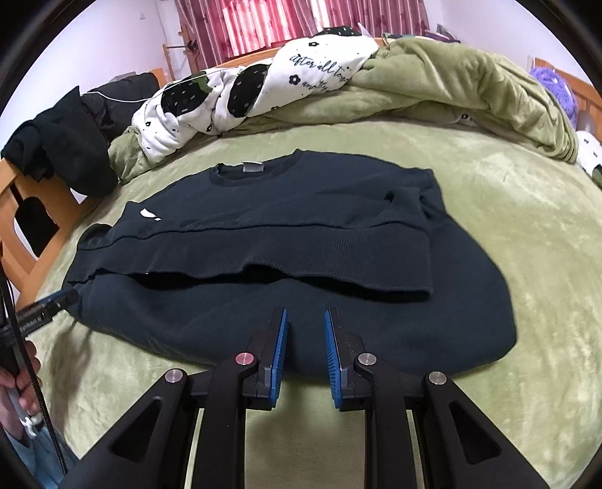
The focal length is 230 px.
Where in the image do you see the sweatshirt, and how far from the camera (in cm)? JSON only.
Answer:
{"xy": [188, 320], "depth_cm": 15.1}

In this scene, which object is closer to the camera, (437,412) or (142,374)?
(437,412)

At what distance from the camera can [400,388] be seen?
0.203 feet

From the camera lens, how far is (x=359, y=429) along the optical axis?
4.45 inches

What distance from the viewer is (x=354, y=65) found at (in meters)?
0.41

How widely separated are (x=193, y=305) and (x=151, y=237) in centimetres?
10.9

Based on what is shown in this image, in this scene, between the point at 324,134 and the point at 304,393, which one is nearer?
the point at 304,393

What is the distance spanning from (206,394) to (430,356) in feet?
0.41

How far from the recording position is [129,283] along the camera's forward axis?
0.570 feet

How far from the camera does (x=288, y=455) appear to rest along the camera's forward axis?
4.17 inches

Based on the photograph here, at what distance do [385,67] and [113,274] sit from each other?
0.62 m

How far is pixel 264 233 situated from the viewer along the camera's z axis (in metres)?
0.17

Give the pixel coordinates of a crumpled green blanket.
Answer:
(470, 87)

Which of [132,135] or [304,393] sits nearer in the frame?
[304,393]

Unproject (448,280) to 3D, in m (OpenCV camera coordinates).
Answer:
(0.106, 0.018, 0.150)

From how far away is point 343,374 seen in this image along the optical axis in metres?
0.07

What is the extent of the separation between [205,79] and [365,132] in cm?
47.0

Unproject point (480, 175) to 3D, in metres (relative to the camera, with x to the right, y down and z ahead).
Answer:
(0.277, -0.129, 0.275)

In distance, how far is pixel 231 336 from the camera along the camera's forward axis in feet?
0.44
